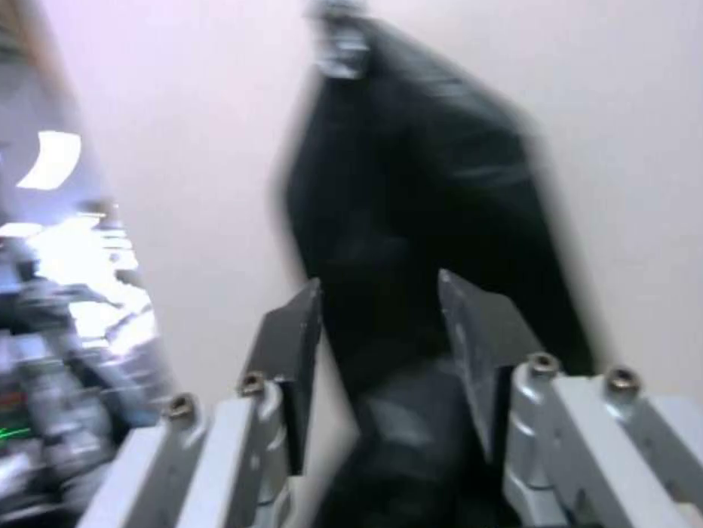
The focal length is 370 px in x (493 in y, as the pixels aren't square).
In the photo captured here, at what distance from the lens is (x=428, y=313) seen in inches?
16.82

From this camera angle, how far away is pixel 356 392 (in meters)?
0.467

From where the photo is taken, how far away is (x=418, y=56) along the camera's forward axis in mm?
372

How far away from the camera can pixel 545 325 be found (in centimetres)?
36.5

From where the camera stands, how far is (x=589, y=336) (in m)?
0.353

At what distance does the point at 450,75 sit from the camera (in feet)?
1.188

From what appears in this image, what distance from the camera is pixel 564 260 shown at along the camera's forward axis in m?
0.348

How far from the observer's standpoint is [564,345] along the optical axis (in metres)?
0.361

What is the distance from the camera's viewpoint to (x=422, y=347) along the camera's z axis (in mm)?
442
